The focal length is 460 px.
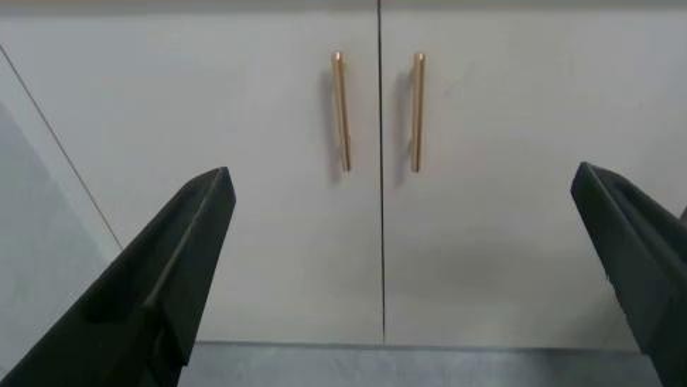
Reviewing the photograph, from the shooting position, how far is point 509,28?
1.421 ft

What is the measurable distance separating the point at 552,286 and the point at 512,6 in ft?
1.573

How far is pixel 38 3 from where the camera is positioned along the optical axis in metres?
0.461

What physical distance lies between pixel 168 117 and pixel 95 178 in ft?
0.545

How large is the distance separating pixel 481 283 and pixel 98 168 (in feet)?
1.923

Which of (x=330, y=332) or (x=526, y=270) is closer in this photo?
(x=526, y=270)

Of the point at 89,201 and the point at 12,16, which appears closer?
the point at 12,16

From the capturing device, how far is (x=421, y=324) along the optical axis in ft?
2.729

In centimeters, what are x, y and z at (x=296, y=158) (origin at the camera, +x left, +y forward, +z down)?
(5.8, 57.3, -4.3)

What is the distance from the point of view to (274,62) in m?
0.482

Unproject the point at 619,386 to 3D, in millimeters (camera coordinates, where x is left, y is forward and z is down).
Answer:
(-565, 881, 395)

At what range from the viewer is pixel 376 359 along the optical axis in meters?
0.975

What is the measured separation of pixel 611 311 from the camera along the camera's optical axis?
75.8cm

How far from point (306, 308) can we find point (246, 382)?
0.914ft

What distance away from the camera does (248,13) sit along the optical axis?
447 mm

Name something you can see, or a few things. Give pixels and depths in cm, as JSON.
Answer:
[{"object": "cabinet doors", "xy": [529, 153], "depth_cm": 53.7}]

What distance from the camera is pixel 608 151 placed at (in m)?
0.526

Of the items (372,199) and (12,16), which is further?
(372,199)
